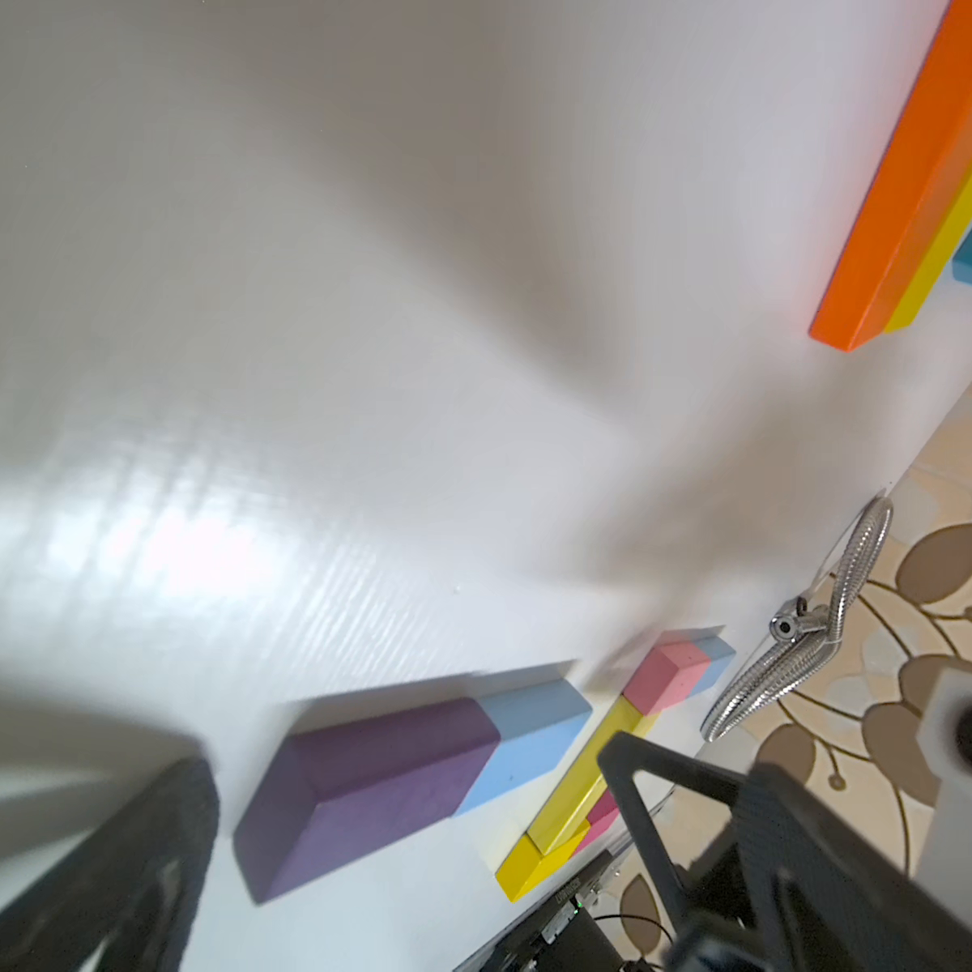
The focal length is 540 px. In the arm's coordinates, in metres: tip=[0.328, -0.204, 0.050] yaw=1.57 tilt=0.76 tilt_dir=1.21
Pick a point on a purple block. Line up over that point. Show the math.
Purple block: at (363, 781)
Where the gripper would land: (374, 659)
Gap right in the picture ≈ -0.013 m
Gap up in the picture ≈ -0.013 m
Picture right, in the arm's axes = (cos(yaw), sin(yaw)) = (cos(1.57), sin(1.57)) = (0.001, 1.000)
Picture up, in the arm's axes = (-sin(yaw), cos(yaw)) = (-1.000, 0.001)
Move = gap right × picture right + gap up × picture up = -0.013 × (0.001, 1.000) + (-0.013) × (-1.000, 0.001) = (0.013, -0.013) m
Target = tip + move = (0.328, -0.204) + (0.013, -0.013) = (0.341, -0.217) m
Length of the move = √(0.013² + (-0.013)²) = 0.018 m
Lined up to begin with (within 0.02 m)? 0.018 < 0.02, so yes
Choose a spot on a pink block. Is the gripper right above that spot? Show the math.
Pink block: at (676, 662)
Where the gripper would land: (374, 659)
Gap right in the picture ≈ 0.140 m
Gap up in the picture ≈ -0.130 m
Picture right, in the arm's axes = (cos(yaw), sin(yaw)) = (cos(1.57), sin(1.57)) = (0.001, 1.000)
Picture up, in the arm's axes = (-sin(yaw), cos(yaw)) = (-1.000, 0.001)
Move = gap right × picture right + gap up × picture up = 0.140 × (0.001, 1.000) + (-0.130) × (-1.000, 0.001) = (0.130, 0.140) m
Target = tip + move = (0.328, -0.204) + (0.130, 0.140) = (0.458, -0.064) m
Length of the move = √(0.130² + 0.140²) = 0.191 m
Lined up (within 0.02 m)? 0.191 ≥ 0.02, so no
